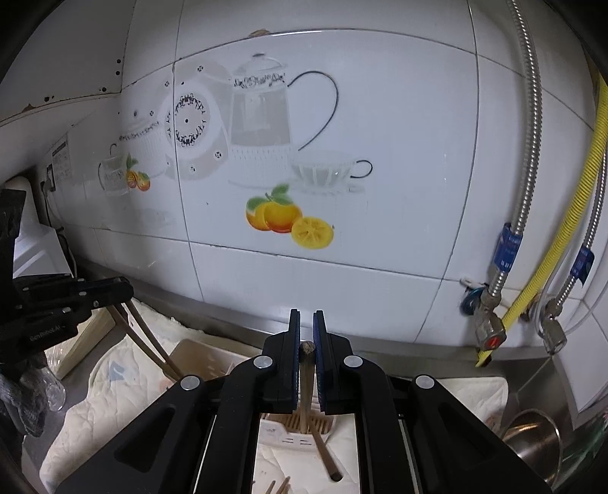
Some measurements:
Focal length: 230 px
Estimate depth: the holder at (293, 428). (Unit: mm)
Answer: 194 mm.
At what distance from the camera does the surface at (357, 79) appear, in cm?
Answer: 16.0 cm.
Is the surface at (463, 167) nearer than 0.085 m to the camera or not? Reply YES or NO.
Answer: NO.
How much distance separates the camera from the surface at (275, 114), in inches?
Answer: 7.7 in.
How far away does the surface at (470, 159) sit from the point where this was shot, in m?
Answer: 0.164 m.
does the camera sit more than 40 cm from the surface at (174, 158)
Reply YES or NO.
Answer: NO.
